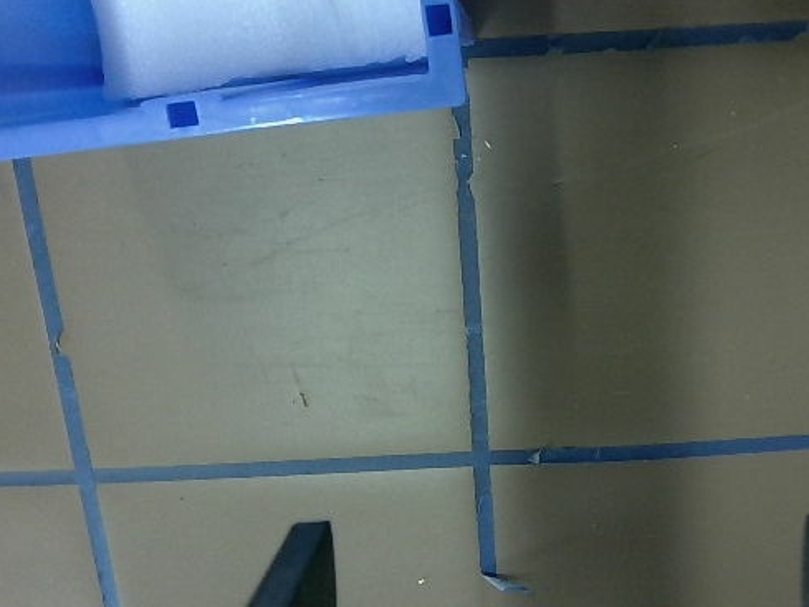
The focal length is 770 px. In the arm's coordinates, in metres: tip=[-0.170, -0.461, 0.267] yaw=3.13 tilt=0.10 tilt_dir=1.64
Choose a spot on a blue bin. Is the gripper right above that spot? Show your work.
Blue bin: pixel (37, 103)
Where the gripper would land: (523, 259)
Offset right in the image: about -0.210 m
Offset up in the image: about 0.093 m
Image right, in the arm's axes = (cos(yaw), sin(yaw)) = (cos(3.13), sin(3.13)) = (-1.000, 0.012)
Image up, in the arm's axes = (-sin(yaw), cos(yaw)) = (-0.012, -1.000)
Move = offset right * image right + offset up * image up = -0.210 * (-1.000, 0.012) + 0.093 * (-0.012, -1.000) = (0.209, -0.096) m
New position = tip + move = (-0.170, -0.461) + (0.209, -0.096) = (0.039, -0.557) m
Distance to move = sqrt(0.209^2 + (-0.096)^2) = 0.230 m
Lined up (within 0.02 m)? 0.230 >= 0.02, so no
